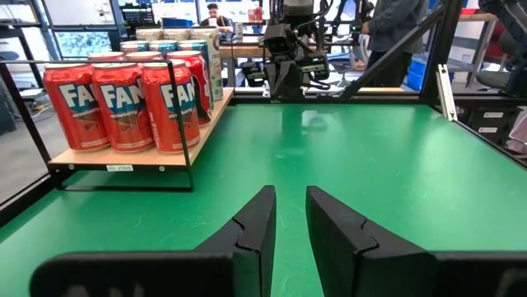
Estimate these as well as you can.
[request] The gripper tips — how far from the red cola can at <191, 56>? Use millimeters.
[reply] 375
